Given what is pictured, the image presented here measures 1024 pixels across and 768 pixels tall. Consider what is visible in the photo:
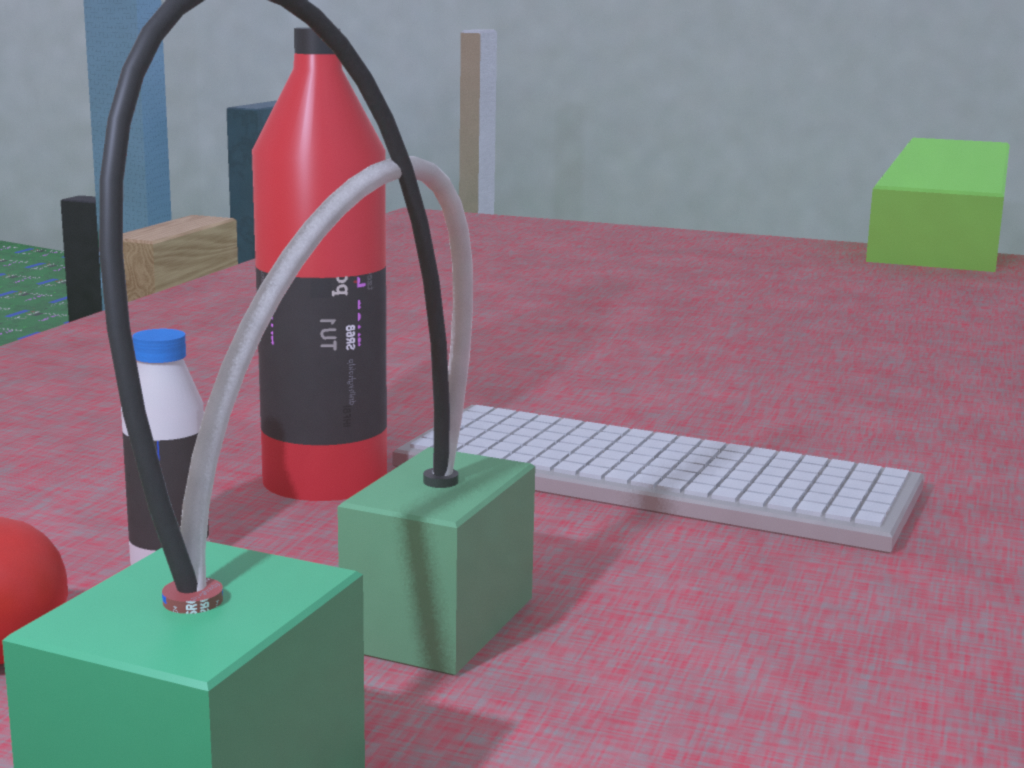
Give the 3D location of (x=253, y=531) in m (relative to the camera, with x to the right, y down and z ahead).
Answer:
(-0.166, 0.095, 0.900)

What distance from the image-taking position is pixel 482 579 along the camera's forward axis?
73.3cm

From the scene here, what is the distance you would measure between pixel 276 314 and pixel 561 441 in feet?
0.781

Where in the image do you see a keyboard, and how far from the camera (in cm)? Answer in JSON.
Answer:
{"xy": [695, 477], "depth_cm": 97.4}

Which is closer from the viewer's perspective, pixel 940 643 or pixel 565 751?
pixel 565 751

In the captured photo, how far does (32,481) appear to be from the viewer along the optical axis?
980mm

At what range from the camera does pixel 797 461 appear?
1005 millimetres

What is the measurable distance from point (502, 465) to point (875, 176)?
10.154 ft

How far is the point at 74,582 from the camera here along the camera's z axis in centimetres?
81.9

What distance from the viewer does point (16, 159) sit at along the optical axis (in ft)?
18.065

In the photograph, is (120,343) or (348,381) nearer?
(120,343)

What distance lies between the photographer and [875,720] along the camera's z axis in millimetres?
683

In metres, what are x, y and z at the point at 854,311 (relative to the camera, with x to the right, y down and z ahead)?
(0.379, -0.080, 1.549)

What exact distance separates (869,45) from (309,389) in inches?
117.86

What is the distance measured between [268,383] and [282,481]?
68 millimetres

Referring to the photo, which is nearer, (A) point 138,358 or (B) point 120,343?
(B) point 120,343

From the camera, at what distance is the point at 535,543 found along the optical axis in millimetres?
890

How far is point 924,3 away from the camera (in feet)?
11.476
